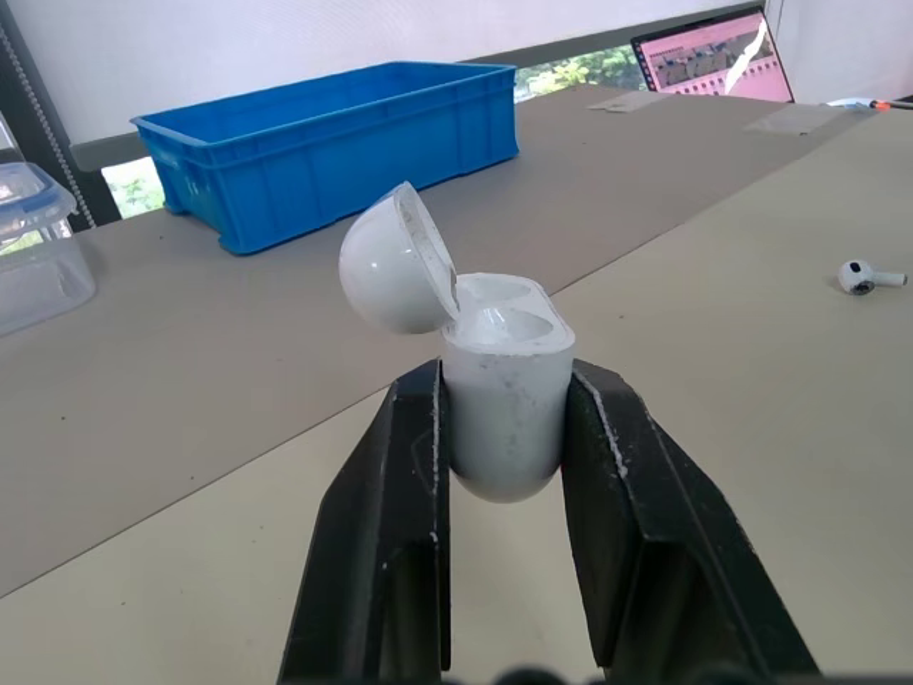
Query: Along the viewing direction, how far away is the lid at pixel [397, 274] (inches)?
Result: Maybe 3.0 inches.
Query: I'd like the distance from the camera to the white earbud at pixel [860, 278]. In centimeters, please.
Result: Around 27.0 centimeters.
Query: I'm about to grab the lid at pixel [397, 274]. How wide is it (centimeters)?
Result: About 1.6 centimeters, judging by the image.
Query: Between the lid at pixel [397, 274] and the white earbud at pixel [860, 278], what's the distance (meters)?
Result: They're about 0.281 meters apart.
